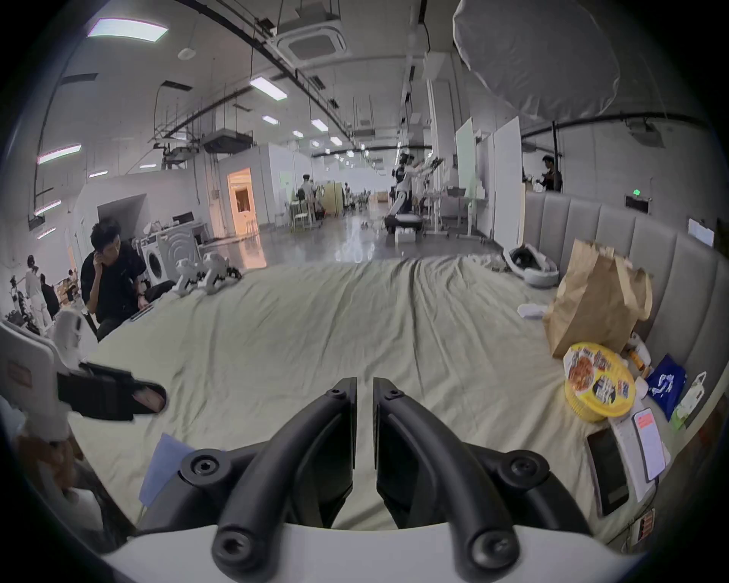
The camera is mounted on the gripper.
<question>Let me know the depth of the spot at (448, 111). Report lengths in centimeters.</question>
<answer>Roughly 409.0 cm.</answer>
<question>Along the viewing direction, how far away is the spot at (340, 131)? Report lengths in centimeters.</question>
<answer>About 588.0 cm from the camera.</answer>
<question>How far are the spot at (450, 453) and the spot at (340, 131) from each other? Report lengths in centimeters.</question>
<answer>About 797.3 cm apart.</answer>
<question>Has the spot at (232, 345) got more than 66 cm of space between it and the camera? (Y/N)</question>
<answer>N.</answer>
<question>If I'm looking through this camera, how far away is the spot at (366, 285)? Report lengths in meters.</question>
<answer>About 0.754 m.</answer>
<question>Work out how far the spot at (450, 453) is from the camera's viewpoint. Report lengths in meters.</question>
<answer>It's about 0.049 m away.</answer>
